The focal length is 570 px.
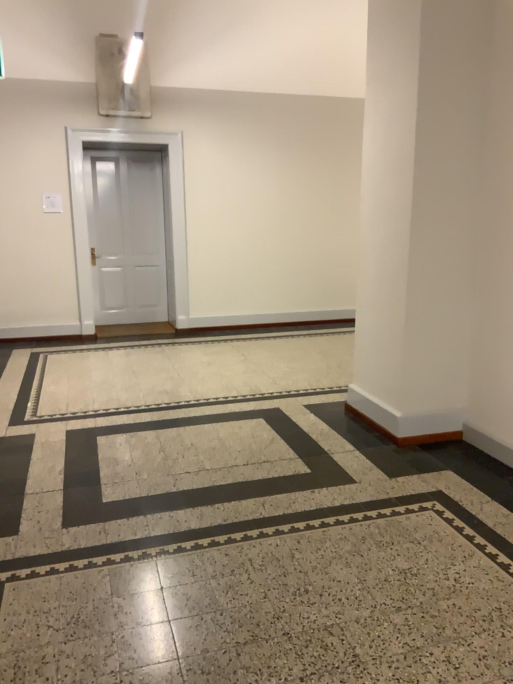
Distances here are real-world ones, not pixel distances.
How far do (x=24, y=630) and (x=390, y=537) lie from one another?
1606 millimetres

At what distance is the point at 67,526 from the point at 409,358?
225 centimetres

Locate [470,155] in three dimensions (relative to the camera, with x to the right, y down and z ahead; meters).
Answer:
(1.33, -1.11, 3.54)

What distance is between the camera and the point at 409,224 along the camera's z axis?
356 cm

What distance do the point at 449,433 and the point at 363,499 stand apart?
1102 mm

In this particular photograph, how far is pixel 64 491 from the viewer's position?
311cm

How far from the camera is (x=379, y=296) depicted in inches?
155

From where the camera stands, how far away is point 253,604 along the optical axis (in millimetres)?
2232

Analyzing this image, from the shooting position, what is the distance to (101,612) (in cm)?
219

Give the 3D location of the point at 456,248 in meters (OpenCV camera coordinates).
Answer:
(1.28, -0.55, 3.63)

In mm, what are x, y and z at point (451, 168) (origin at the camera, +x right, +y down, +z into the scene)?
(1201, -1017, 3492)

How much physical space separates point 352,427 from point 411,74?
91.8 inches

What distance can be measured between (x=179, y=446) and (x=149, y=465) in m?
0.32

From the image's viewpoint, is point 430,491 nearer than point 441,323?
Yes

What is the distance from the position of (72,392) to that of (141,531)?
2.35 metres

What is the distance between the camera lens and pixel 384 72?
3.57 m

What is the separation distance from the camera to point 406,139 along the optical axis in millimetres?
3521

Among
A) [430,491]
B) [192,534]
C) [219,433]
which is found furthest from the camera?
[219,433]

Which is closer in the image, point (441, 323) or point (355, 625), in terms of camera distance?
point (355, 625)

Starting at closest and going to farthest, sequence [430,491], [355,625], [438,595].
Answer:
[355,625] < [438,595] < [430,491]

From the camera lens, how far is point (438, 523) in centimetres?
281

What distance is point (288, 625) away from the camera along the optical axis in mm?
2119
